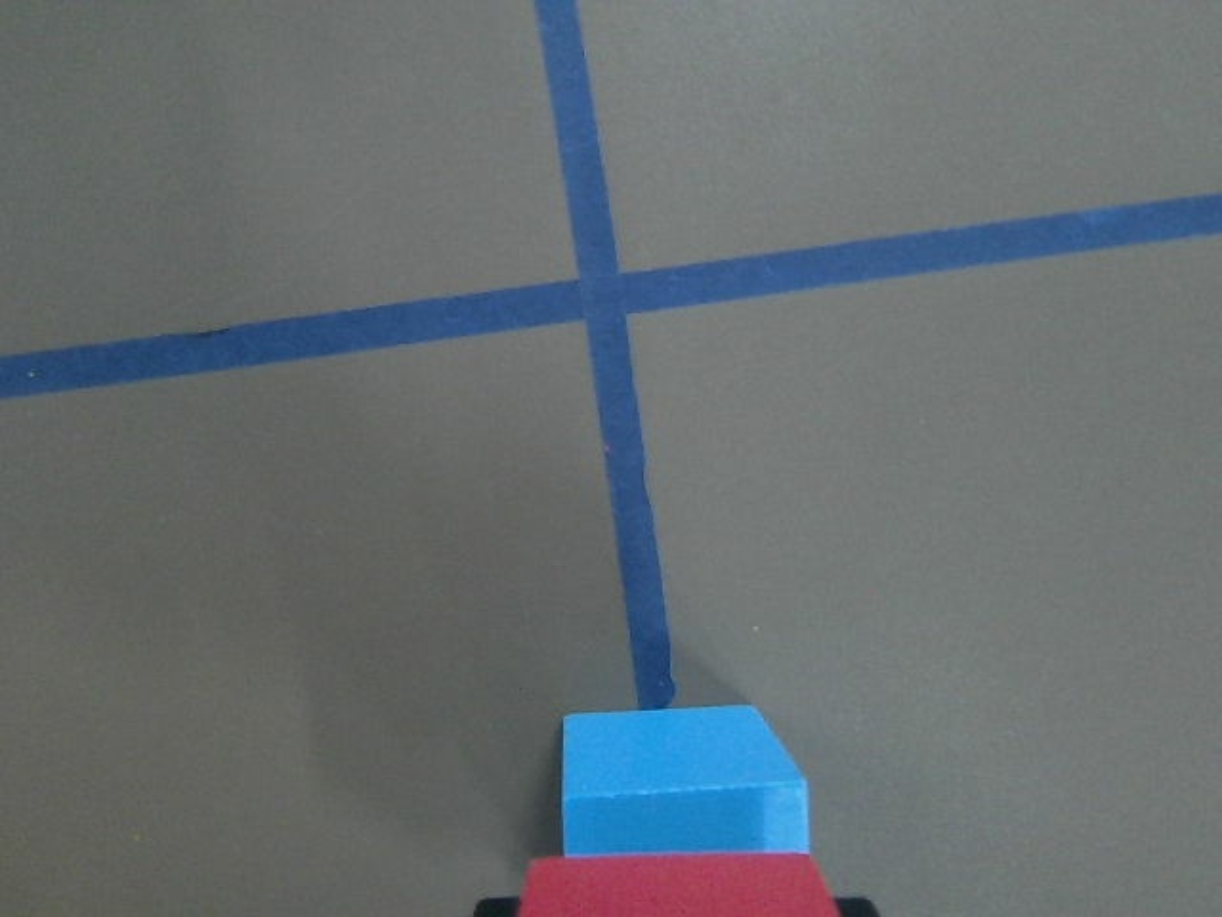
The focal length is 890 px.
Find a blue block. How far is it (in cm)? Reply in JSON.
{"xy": [680, 772], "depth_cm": 17.6}
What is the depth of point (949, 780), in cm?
22.3
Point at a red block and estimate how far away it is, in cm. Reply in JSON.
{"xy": [671, 887], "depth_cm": 13.4}
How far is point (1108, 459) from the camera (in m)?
0.222
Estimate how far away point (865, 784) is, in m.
0.222
